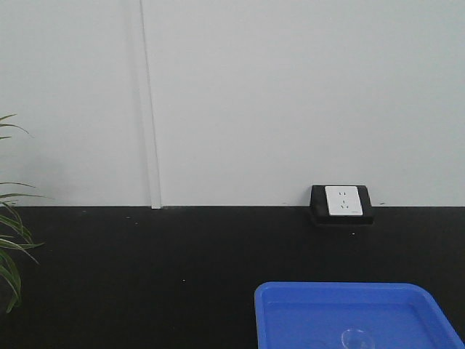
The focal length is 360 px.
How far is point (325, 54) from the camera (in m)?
0.85
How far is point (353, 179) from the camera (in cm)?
98.7
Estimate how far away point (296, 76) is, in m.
0.87
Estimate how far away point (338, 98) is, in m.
0.89
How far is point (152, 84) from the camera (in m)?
0.87
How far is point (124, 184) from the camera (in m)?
0.99
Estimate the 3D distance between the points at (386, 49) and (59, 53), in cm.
77.5
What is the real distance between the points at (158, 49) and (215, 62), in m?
0.14
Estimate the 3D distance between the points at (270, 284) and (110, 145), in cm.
55.4
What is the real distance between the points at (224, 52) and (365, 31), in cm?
33.1
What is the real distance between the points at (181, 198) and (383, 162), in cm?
56.8
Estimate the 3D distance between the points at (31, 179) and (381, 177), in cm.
96.8
